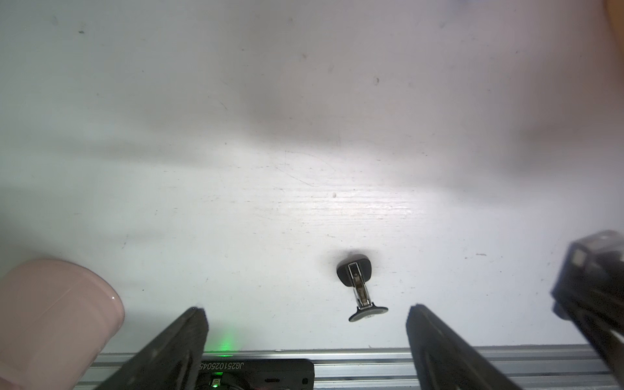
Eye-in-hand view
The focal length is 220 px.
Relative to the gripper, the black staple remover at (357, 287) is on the right.
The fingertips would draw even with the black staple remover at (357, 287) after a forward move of 7 cm.
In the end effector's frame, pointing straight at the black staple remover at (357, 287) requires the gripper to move down.
